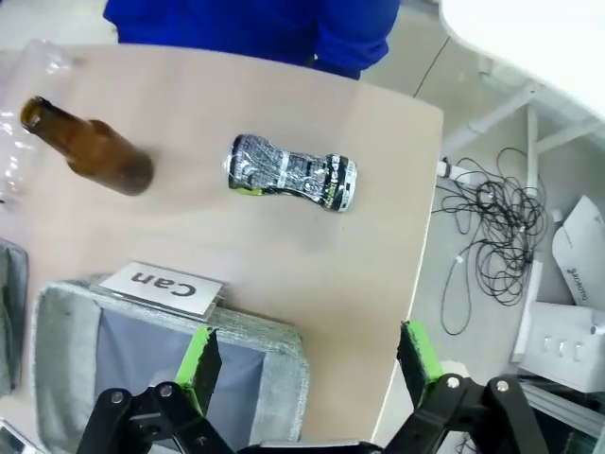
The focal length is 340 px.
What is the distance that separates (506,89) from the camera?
4.489 feet

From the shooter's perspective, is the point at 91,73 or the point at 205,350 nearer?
the point at 205,350

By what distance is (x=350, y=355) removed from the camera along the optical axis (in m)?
0.367

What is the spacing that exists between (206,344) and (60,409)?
362 millimetres

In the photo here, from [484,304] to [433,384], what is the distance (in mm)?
1329

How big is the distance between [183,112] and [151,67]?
3.44 inches

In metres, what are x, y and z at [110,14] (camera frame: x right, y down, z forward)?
(-0.264, -0.301, 0.346)

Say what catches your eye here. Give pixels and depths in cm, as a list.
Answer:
- white tabletop (539,39): 46.2 cm

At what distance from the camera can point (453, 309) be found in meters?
1.209

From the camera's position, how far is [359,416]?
14.20 inches

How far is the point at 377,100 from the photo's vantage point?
39.1 centimetres

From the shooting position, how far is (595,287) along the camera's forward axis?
1.139 meters

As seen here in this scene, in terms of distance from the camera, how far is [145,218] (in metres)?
0.367

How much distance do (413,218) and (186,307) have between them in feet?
0.863

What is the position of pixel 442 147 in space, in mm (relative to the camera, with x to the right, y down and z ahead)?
(413, -260, 933)

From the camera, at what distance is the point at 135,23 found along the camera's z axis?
0.362 m

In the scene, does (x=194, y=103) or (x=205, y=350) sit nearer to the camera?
(x=205, y=350)

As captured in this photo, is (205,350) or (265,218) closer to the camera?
(205,350)
